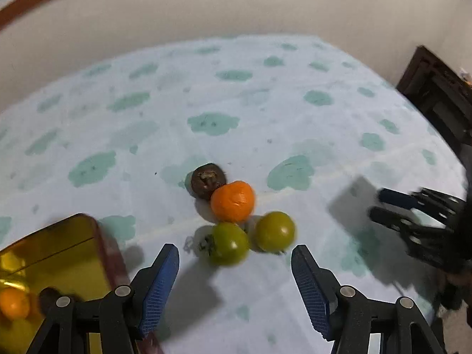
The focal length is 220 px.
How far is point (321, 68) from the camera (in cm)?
43.0
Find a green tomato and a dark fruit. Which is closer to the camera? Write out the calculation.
Green tomato: pixel (275, 229), depth ≈ 17.3 cm
Dark fruit: pixel (208, 177), depth ≈ 20.4 cm
Comparison: 17.3 < 20.4
Answer: green tomato
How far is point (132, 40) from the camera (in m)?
0.505
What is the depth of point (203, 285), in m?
0.172
